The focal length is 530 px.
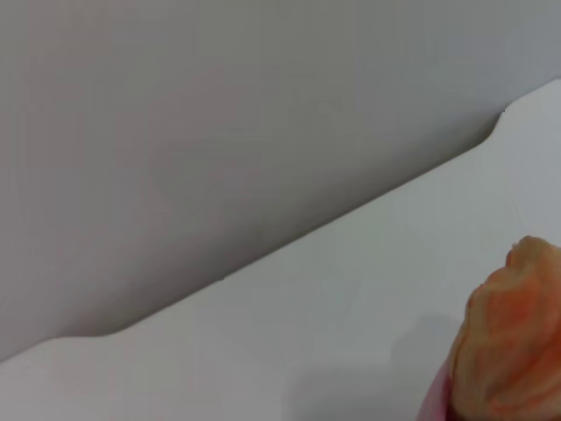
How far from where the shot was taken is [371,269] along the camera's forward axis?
36.3 centimetres

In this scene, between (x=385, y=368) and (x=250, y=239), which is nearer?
(x=385, y=368)

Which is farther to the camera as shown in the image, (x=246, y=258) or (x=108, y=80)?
(x=246, y=258)

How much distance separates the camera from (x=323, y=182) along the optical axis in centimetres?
40.5

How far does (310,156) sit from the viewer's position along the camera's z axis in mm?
381

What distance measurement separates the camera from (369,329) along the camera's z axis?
33.4 cm

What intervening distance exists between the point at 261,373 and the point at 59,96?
0.195 m

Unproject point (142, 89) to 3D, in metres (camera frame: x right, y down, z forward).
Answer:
(-0.071, -0.066, 0.287)

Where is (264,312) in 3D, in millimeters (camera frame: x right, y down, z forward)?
(-7, 67, 357)

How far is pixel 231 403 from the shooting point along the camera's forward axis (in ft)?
1.049

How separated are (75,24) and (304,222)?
9.06 inches

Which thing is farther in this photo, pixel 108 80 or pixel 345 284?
pixel 345 284

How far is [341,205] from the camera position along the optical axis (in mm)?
432

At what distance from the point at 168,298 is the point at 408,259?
0.180 metres

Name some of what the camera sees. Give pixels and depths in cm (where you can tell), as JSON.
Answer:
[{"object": "bread", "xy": [513, 343]}, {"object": "grey wall", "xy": [220, 115], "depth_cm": 32.2}]

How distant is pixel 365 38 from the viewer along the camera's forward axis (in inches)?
13.22

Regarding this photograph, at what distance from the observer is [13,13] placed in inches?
9.18

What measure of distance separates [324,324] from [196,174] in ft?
0.415
